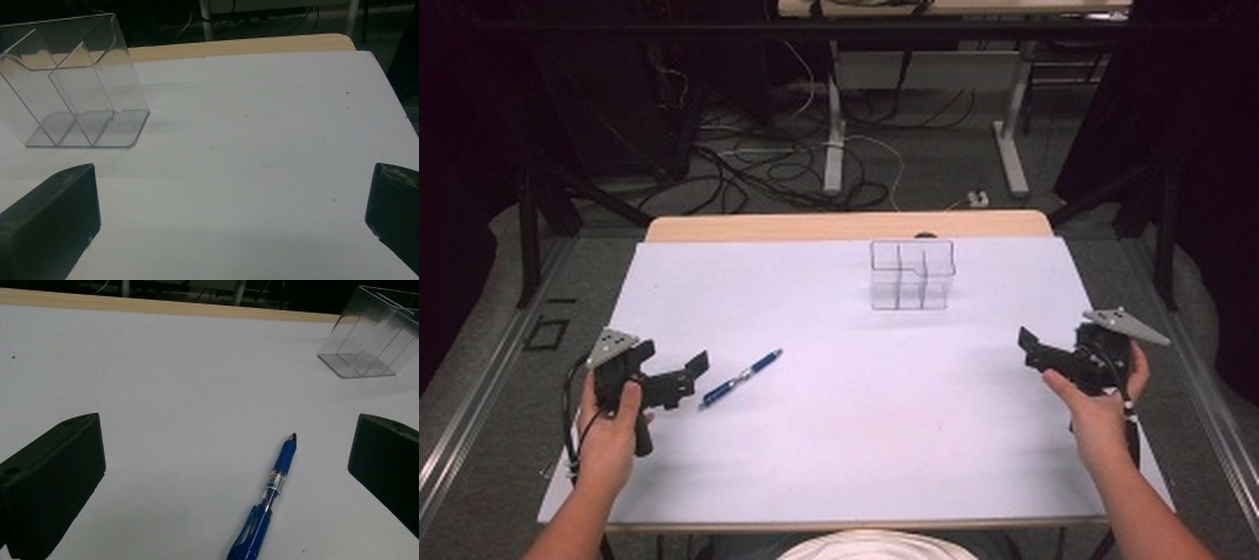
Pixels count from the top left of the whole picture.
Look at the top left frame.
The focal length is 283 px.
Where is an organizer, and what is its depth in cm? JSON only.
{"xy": [56, 81], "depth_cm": 22.8}
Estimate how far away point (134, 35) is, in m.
1.86
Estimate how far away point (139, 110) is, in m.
0.29
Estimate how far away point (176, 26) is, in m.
1.88
